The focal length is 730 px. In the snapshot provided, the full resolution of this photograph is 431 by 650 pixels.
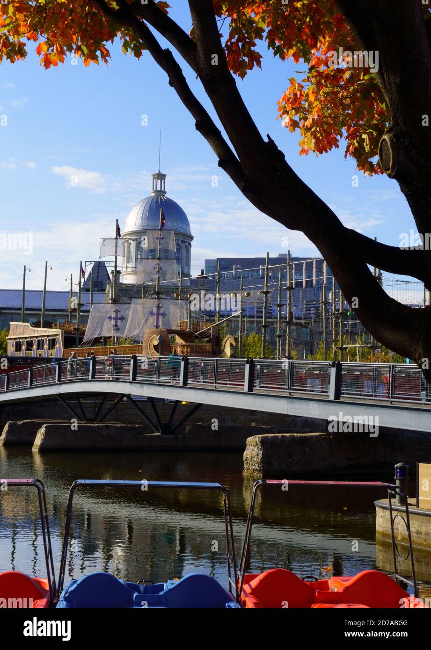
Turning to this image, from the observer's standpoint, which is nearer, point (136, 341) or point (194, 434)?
point (194, 434)

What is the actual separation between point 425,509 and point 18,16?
11.8 m

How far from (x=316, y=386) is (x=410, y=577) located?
8.01 metres

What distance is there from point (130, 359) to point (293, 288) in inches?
902

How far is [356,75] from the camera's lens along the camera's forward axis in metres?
8.73

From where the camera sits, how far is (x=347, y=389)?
19156 mm

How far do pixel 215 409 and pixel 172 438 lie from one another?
6.44 meters

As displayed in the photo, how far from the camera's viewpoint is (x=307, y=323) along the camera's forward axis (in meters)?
79.8

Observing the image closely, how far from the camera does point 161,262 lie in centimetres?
7669

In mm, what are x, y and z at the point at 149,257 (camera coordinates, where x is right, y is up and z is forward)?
(-7007, 7183, 77875)

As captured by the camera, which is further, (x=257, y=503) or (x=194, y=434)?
(x=194, y=434)

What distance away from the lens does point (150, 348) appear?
47375mm

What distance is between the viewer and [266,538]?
649 inches

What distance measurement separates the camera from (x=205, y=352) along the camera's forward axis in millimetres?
45031

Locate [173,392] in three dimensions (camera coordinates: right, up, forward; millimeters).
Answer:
(-1572, -2535, 27484)

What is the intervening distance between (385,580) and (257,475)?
62.1 ft

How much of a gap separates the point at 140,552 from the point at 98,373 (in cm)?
1923

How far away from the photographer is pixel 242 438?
36.2 metres

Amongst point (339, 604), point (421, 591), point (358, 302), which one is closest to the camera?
point (358, 302)

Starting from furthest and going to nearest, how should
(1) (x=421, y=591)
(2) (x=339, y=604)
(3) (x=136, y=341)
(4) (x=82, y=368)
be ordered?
1. (3) (x=136, y=341)
2. (4) (x=82, y=368)
3. (1) (x=421, y=591)
4. (2) (x=339, y=604)

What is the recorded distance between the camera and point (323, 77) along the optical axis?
907 centimetres

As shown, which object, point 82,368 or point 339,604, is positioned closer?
point 339,604
